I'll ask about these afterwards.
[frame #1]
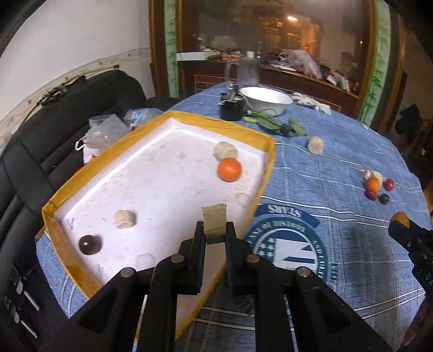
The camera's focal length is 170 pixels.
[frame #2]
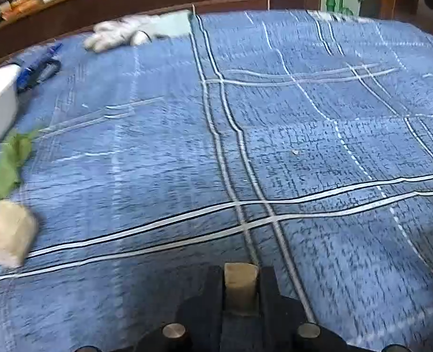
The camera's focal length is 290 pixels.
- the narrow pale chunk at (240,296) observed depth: 103 mm.
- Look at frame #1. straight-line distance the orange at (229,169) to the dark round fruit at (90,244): 192 mm.
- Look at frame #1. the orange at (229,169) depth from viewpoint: 214 mm.
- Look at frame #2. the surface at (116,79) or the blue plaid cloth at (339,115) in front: The blue plaid cloth at (339,115).
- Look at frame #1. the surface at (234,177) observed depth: 218 mm.
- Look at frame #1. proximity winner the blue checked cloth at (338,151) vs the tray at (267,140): The tray.
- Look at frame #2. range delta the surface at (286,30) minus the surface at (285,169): 154 mm.
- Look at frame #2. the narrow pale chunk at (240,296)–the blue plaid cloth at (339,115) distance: 159 mm.
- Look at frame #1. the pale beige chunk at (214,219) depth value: 102 mm.
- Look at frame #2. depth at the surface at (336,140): 183 mm.
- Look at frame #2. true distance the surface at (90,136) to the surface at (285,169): 147 mm.
